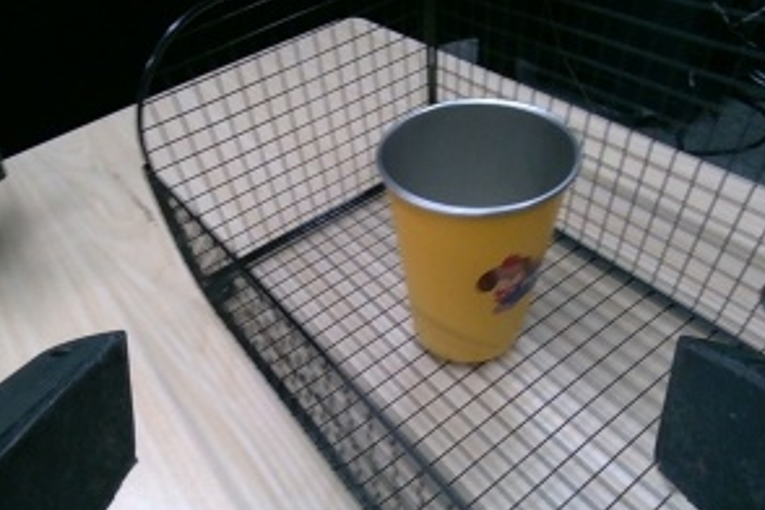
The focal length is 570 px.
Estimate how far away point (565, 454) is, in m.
0.268
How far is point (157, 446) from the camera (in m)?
0.303
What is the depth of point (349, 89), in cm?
54.0
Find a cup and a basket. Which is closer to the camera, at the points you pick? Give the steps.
Cup: at (477, 245), depth ≈ 23.0 cm
Basket: at (217, 274), depth ≈ 37.2 cm
Comparison: 23.0 < 37.2
Answer: cup
